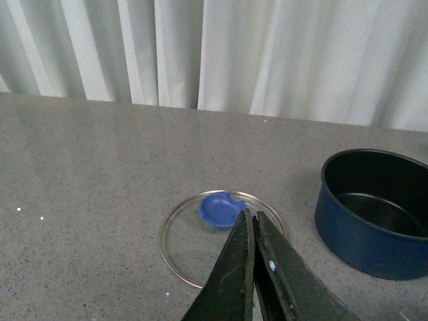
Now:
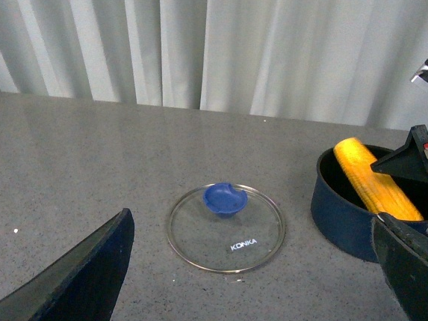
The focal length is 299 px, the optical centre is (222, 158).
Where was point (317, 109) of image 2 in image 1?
[320, 109]
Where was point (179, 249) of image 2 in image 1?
[174, 265]
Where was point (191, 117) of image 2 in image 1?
[188, 117]
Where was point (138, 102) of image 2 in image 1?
[133, 102]
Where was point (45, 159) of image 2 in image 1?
[35, 164]
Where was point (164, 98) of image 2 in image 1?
[160, 97]
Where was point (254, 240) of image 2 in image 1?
hidden
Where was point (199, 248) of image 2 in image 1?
[195, 263]
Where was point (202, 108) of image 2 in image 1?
[199, 108]
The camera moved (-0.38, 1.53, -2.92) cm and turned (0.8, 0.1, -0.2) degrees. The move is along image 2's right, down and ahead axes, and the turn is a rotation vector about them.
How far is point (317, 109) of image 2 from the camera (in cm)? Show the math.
Same point in image 1: (320, 109)
Lens distortion: small
With the camera's turn undone = (320, 109) rotated by (-0.8, -0.1, 0.2) degrees = (319, 114)
Parallax in y = 114 - 109 = 5 px, too small to triangulate
Depth: about 72.0 cm
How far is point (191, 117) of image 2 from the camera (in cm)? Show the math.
Same point in image 1: (188, 117)
Lens distortion: small
With the camera's turn undone = (188, 117) rotated by (-0.8, -0.1, 0.2) degrees = (188, 121)
Parallax in y = 121 - 117 = 4 px, too small to triangulate
Depth: about 74.8 cm
